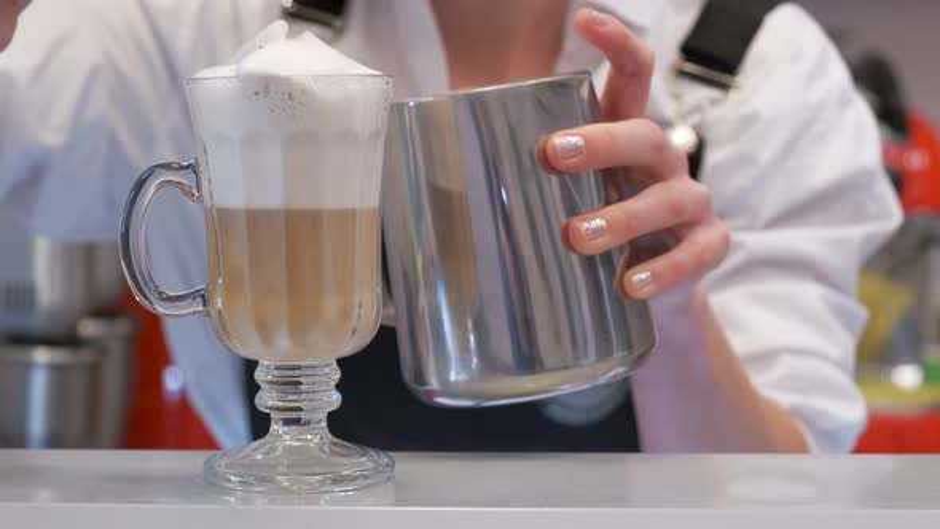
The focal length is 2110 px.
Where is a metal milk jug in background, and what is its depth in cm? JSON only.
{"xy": [501, 252], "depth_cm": 81.9}
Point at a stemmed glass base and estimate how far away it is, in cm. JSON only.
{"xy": [298, 440], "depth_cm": 73.1}
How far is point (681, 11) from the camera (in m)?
1.141
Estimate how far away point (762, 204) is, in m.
1.138
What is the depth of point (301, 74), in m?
0.693
